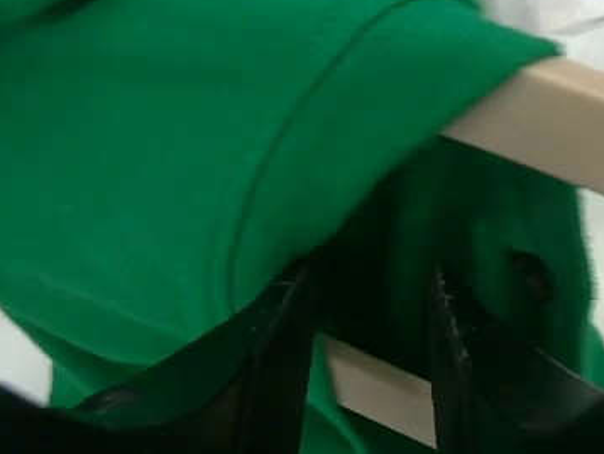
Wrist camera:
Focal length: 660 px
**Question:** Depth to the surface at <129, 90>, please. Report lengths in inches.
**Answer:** 5

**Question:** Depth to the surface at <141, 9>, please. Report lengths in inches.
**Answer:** 5

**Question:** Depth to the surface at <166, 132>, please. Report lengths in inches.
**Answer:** 5

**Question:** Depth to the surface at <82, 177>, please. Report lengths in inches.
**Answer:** 6

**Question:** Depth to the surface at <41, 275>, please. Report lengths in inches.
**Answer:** 7

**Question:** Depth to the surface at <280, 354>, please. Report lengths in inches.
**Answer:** 4

